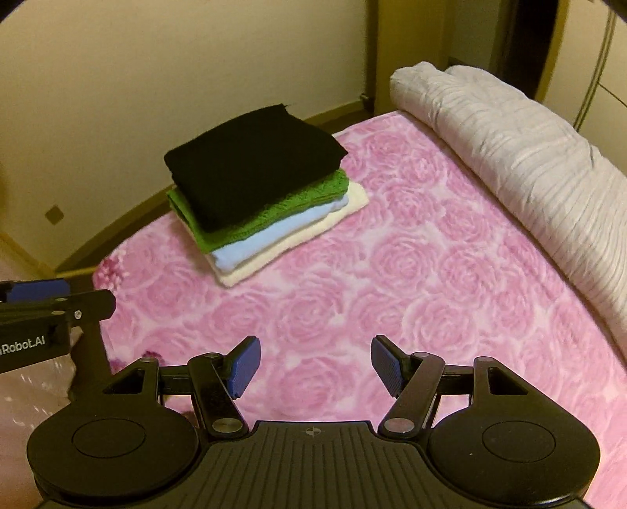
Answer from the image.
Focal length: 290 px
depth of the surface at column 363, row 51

Looks like 128 centimetres.

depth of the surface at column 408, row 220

Looks like 52 centimetres.

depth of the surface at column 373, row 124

Looks like 68 centimetres.

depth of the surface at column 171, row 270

Looks like 50 centimetres.

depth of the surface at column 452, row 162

Looks like 59 centimetres.

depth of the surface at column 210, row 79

Looks like 101 centimetres.

